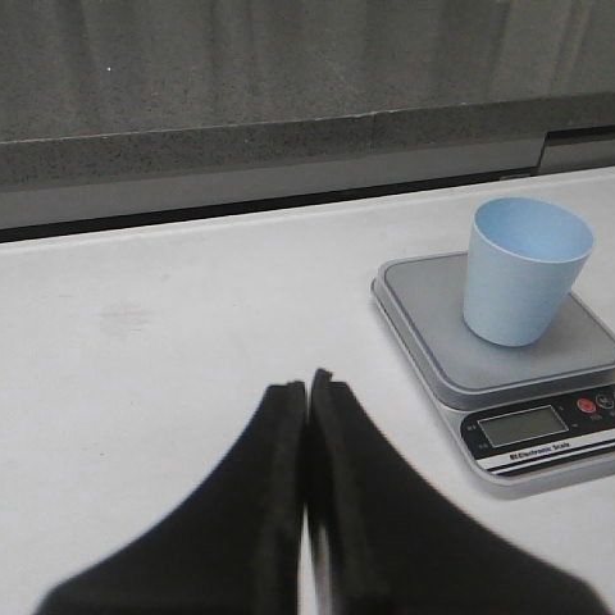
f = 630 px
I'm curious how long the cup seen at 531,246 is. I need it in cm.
10 centimetres
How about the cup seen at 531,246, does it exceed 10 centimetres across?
Nope
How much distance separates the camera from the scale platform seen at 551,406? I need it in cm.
41 centimetres
